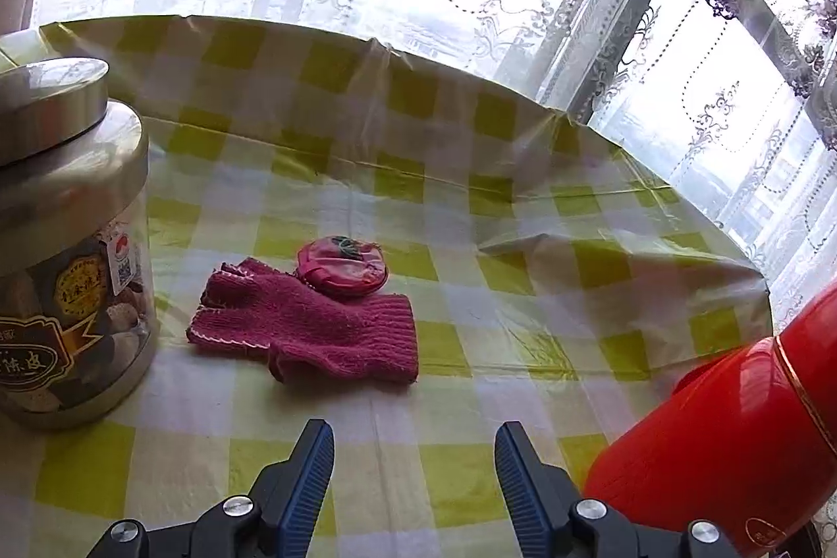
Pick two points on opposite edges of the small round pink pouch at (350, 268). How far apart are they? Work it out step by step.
Physical span ≈ 7.2 cm
Edge pixels: (296, 268), (387, 268)
Apparent span = 387 − 296 = 91 px
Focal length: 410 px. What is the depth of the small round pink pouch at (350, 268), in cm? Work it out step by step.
Depth = focal length × physical span ÷ apparent span = 410 × 7.2 ÷ 91 = 32.4 cm
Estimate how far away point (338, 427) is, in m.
0.233
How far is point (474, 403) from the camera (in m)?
0.283
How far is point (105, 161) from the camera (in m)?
0.118
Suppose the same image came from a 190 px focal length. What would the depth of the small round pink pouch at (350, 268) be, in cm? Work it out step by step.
Depth = focal length × physical span ÷ apparent span = 190 × 7.2 ÷ 91 = 15.0 cm
